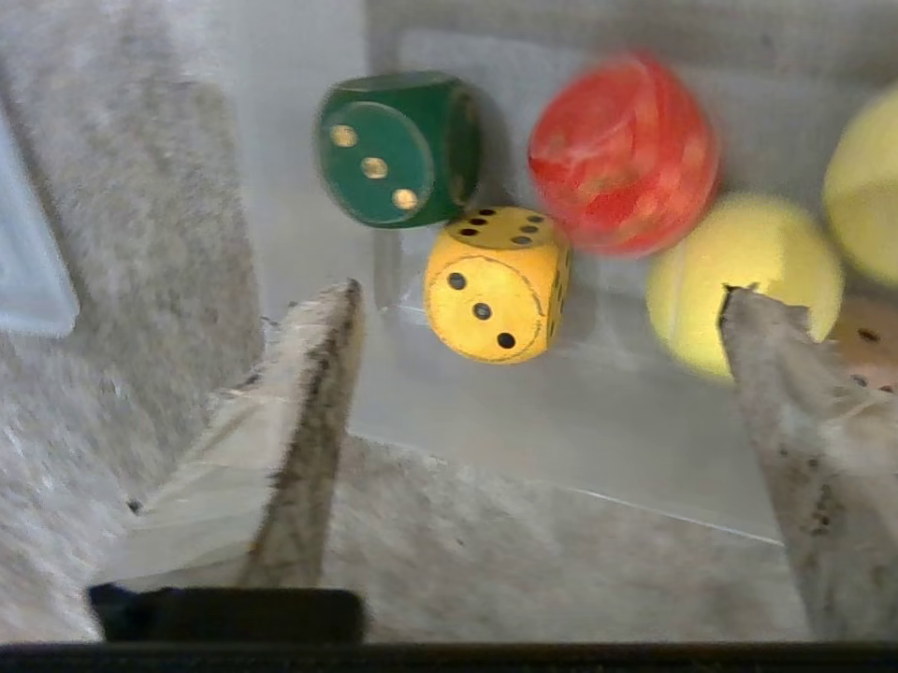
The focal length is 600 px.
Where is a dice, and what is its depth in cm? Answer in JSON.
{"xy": [398, 120], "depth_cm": 19.5}
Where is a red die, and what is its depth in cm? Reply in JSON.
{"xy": [623, 141], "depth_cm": 16.6}
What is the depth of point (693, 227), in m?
0.192
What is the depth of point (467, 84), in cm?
24.1
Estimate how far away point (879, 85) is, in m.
0.200
